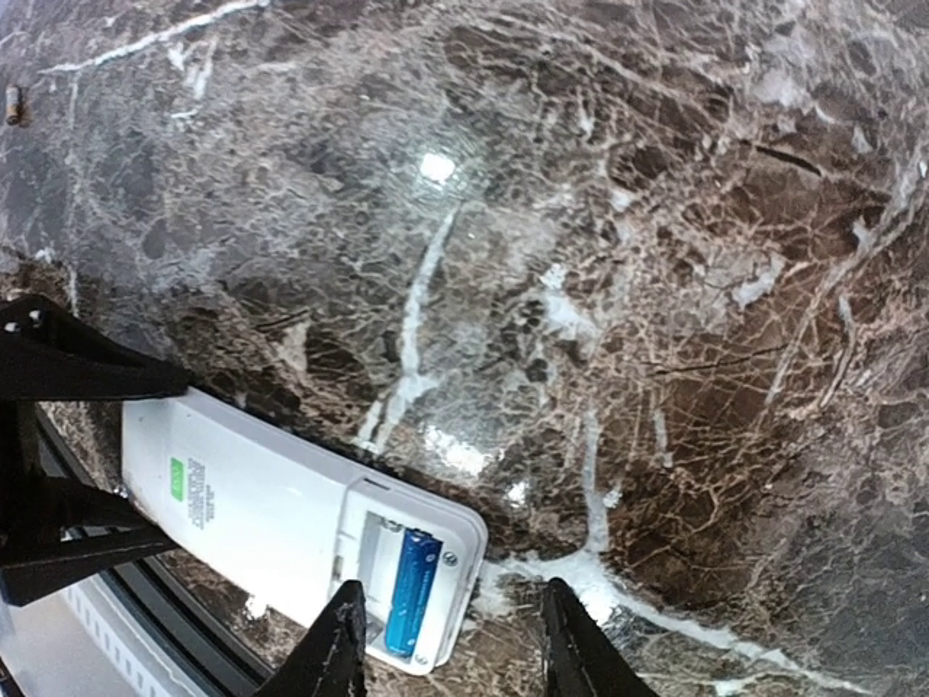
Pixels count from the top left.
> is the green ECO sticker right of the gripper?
nope
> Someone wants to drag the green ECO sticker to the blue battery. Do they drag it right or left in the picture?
right
